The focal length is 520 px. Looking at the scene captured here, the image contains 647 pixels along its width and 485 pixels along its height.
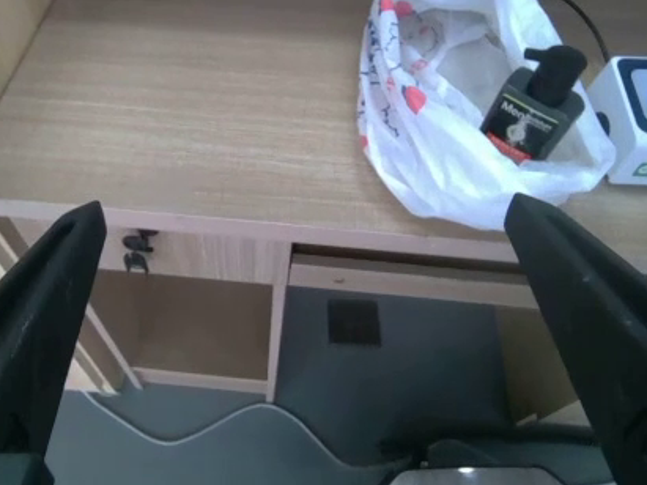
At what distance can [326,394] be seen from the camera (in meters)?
1.096

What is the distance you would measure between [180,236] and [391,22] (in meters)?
0.289

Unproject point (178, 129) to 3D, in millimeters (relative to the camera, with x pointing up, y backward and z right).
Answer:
(112, -498, -144)

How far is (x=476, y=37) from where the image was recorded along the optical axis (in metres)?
0.614

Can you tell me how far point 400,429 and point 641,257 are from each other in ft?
2.306

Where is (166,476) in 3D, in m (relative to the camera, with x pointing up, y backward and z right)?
(-0.453, -0.967, -0.305)

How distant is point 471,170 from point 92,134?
1.147 feet

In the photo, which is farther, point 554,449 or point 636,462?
point 554,449

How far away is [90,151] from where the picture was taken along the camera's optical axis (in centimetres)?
46.9

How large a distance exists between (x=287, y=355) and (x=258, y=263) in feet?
2.067

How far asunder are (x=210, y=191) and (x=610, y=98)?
1.281ft

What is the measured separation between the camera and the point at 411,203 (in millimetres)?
463

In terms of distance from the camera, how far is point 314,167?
49.5 cm

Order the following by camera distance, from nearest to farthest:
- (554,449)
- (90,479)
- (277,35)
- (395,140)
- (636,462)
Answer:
(636,462) → (395,140) → (277,35) → (90,479) → (554,449)

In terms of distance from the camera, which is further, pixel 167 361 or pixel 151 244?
pixel 167 361

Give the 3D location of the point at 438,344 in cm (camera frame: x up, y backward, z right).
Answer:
(-22.7, -119.4, 25.0)

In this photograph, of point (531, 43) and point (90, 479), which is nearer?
point (531, 43)

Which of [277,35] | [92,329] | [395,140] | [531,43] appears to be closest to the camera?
[395,140]

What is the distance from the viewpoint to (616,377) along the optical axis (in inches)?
3.80

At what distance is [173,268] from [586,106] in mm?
426

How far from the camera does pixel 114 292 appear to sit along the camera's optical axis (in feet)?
2.594

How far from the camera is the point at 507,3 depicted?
52.7 cm

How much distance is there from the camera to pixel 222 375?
966mm
